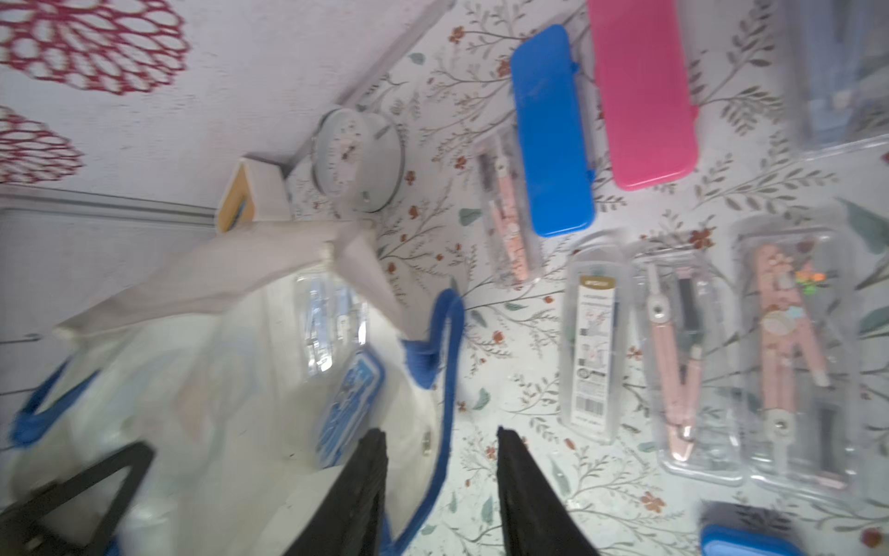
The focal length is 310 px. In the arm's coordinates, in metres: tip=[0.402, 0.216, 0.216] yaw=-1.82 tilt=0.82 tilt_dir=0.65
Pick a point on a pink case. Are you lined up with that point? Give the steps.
Pink case: at (641, 92)
Going straight down, the gripper lands at: (600, 347)
Offset right in the picture ≈ 0.028 m
Offset up in the picture ≈ 0.173 m
Picture right, in the arm's axes = (cos(yaw), sin(yaw)) = (cos(-1.82), sin(-1.82)) = (-0.247, -0.969)
Picture up, in the arm's axes = (-sin(yaw), cos(yaw)) = (0.969, -0.247)
Move = offset right * picture right + offset up * picture up = 0.028 * (-0.247, -0.969) + 0.173 * (0.969, -0.247) = (0.161, -0.070) m
New position = tip + move = (0.402, 0.216) + (0.161, -0.070) = (0.563, 0.146) m
Distance to move = sqrt(0.161^2 + (-0.070)^2) = 0.176 m
Lined up (within 0.02 m)? 0.176 >= 0.02, so no
